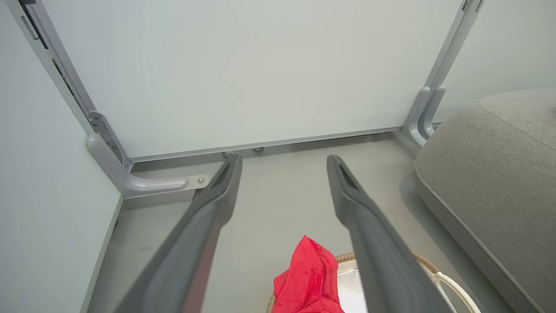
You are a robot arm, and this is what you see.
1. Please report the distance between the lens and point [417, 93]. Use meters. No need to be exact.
0.70
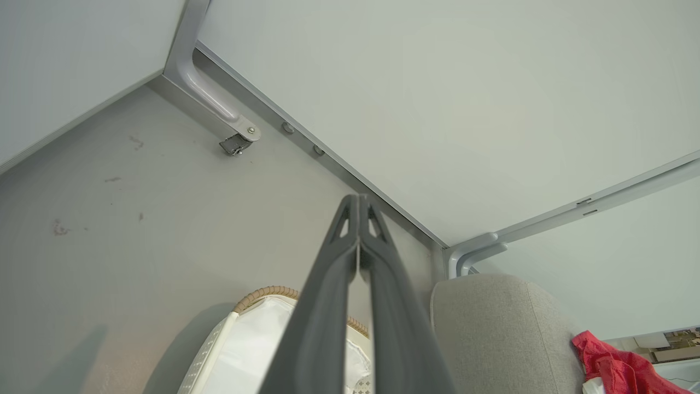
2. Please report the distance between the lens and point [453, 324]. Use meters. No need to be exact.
0.57
